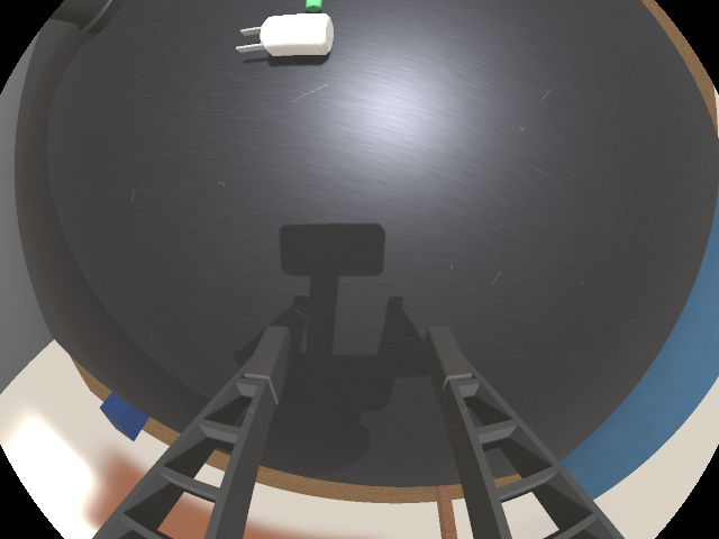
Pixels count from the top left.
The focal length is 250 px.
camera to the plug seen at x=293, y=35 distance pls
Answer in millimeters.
The depth is 82 mm.
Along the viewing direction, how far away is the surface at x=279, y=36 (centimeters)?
The depth is 8.2 cm.
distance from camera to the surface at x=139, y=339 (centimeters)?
The camera is 20.4 cm from the surface at x=139, y=339.
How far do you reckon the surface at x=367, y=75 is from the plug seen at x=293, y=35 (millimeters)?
I'd say 48 mm.
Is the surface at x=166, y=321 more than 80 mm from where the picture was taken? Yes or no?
yes
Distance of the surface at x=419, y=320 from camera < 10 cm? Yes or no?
no
